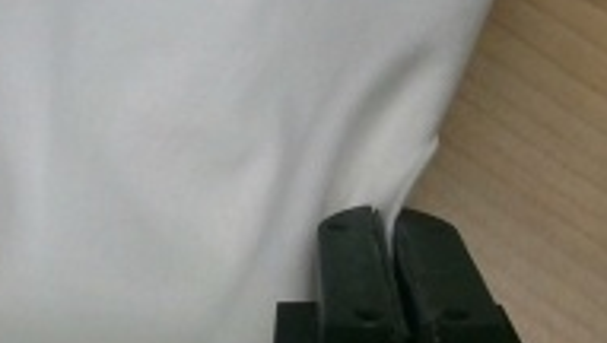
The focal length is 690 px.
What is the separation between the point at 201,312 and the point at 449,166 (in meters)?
0.06

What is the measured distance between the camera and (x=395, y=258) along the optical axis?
95 millimetres

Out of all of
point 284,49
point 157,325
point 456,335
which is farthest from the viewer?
point 284,49

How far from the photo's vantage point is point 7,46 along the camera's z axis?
15.3 cm

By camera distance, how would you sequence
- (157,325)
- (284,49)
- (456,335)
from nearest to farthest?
(456,335), (157,325), (284,49)

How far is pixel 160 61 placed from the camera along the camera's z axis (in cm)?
14.5

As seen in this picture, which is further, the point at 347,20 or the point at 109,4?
the point at 109,4

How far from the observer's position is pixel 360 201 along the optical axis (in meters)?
0.12

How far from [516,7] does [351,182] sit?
68 mm

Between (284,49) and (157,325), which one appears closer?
(157,325)

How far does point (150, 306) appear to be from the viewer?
0.382 ft

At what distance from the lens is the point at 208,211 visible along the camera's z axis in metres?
0.12

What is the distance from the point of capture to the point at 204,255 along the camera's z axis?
120 millimetres

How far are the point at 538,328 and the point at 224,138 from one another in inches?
2.82

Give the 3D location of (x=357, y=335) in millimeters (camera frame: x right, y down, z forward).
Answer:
(6, 18, 75)

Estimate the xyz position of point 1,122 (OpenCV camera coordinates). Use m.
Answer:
(-0.061, -0.010, 0.143)

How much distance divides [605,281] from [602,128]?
3.3 centimetres

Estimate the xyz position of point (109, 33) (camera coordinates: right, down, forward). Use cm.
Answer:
(-4.1, -2.9, 15.1)

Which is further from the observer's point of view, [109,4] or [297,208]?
[109,4]

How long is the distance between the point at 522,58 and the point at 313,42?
50 mm

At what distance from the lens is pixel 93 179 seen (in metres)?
0.13

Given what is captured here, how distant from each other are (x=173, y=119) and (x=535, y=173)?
7.5 cm

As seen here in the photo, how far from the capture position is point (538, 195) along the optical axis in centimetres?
14.2
